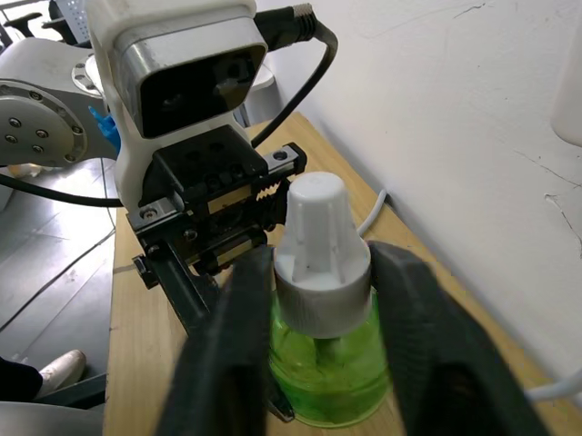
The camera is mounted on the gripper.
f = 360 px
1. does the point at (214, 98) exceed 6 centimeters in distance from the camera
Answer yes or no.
Yes
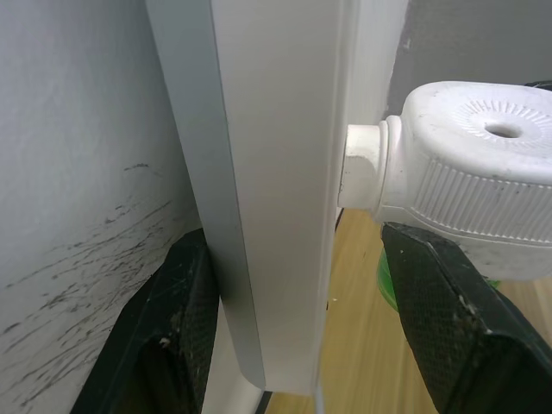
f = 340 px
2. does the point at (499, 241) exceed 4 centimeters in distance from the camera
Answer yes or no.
Yes
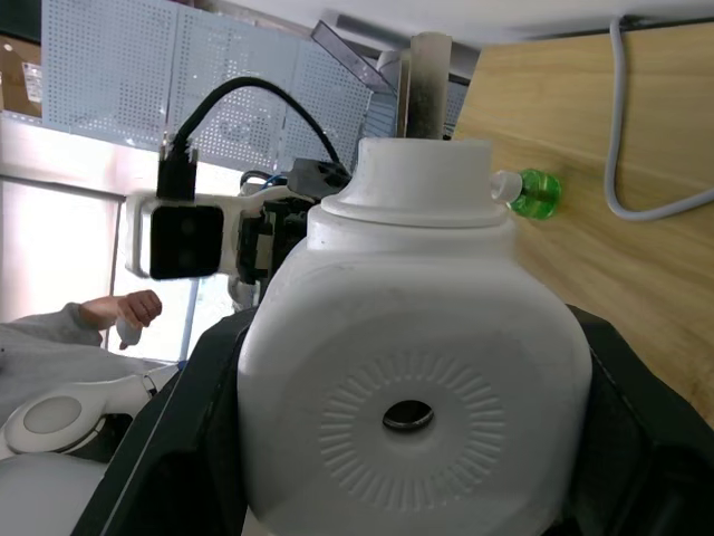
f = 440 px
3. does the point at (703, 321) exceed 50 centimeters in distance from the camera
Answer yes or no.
No
